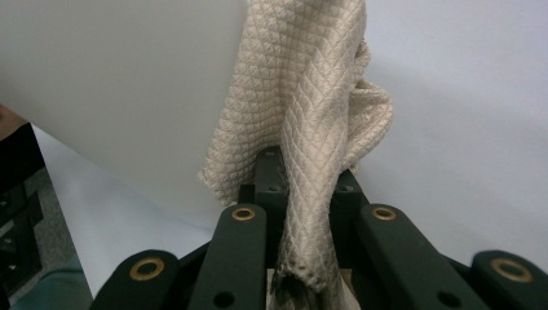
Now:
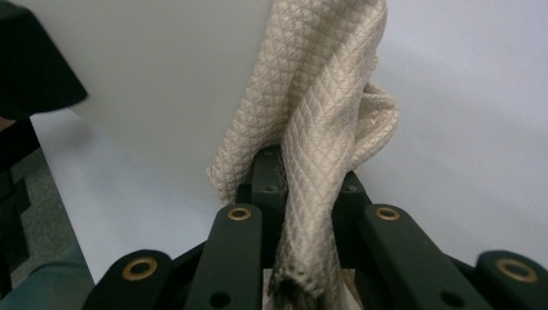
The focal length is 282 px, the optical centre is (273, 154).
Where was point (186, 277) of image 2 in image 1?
on the gripper
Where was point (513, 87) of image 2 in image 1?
[475, 86]
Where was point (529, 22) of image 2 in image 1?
[491, 26]
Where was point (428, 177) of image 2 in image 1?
[395, 173]
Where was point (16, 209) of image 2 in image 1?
[29, 222]
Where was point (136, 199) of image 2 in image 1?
[130, 202]
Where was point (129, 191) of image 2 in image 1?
[124, 195]
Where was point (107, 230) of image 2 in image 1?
[104, 231]
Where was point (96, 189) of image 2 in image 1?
[94, 194]
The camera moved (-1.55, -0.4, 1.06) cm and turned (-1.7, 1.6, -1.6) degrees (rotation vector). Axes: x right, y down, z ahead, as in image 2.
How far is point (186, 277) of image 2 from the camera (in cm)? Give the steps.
In image 1: it moves with the camera, so can't triangulate
Depth ≈ 6.3 cm
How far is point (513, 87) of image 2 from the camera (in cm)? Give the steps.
In image 1: (475, 86)
Lens distortion: small
Corrected for the turn = (475, 86) rotated by (1.7, -1.6, 1.6) degrees = (467, 84)
Parallax in x = 467 - 513 = -46 px
Pixels from centre = 467 - 273 = 194 px
Depth = (focal length × move right - pixels from centre × move ahead) / parallax = (282 × (-1.55) - 194 × 1.06) / (-46) = (-437.1 - 205.64) / (-46) = -642.74 / (-46) = 14.0 cm
